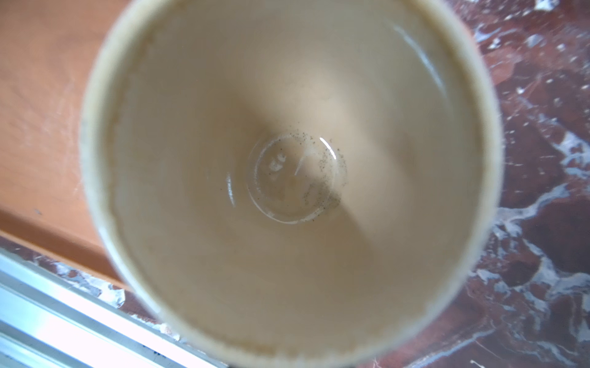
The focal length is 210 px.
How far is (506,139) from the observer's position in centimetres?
14.4

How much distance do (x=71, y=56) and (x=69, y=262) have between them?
121mm

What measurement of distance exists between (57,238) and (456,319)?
0.920 feet

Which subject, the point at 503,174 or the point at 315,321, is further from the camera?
the point at 503,174

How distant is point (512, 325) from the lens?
151 mm

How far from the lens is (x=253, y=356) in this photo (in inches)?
1.63

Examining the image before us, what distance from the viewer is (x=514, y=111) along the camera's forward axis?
143 millimetres

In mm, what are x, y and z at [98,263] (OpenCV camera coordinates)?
(-121, 47, 134)

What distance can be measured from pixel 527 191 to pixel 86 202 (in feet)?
0.99

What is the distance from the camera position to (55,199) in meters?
0.14

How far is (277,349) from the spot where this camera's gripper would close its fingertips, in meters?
0.05

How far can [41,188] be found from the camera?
0.14m

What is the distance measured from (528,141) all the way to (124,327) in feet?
1.01

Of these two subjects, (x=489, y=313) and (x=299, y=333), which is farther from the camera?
(x=489, y=313)

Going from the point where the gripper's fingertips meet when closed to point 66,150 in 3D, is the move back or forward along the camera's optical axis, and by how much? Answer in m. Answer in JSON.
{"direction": "forward", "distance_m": 0.041}

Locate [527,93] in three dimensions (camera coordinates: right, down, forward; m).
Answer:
(0.165, -0.059, 0.142)

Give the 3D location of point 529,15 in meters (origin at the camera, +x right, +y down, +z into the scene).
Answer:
(0.162, -0.107, 0.140)

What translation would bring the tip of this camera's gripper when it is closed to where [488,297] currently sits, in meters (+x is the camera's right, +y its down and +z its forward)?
(0.147, 0.025, 0.055)

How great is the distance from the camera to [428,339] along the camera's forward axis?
150 mm

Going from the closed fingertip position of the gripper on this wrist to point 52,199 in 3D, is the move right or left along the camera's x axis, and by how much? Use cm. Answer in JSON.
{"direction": "left", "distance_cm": 15.4}

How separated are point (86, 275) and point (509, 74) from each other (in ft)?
1.04

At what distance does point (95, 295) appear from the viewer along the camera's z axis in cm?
14.4

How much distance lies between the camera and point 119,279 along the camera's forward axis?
13.0cm
